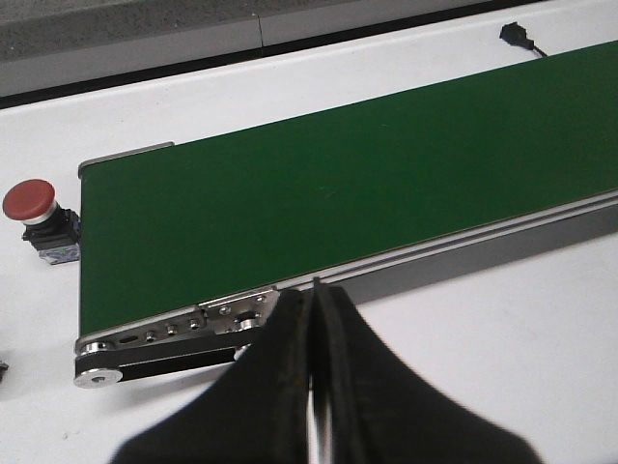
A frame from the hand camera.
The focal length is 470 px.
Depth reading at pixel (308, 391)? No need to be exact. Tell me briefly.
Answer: Pixel (308, 391) appears at a camera distance of 9 centimeters.
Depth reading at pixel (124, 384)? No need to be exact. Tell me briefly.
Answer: Pixel (124, 384) appears at a camera distance of 35 centimeters.
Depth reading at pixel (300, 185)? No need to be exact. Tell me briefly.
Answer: Pixel (300, 185) appears at a camera distance of 37 centimeters.
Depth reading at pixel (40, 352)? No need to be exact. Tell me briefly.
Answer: Pixel (40, 352) appears at a camera distance of 37 centimeters.
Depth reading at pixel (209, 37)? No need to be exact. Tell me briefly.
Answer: Pixel (209, 37) appears at a camera distance of 54 centimeters.
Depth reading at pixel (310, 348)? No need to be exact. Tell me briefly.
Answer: Pixel (310, 348) appears at a camera distance of 11 centimeters.
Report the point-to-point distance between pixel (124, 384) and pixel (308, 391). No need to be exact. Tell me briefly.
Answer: A string stretched from pixel (124, 384) to pixel (308, 391) would measure 31 centimeters.
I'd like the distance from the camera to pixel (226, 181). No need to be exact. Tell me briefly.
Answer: In camera coordinates, pixel (226, 181) has a depth of 37 centimeters.
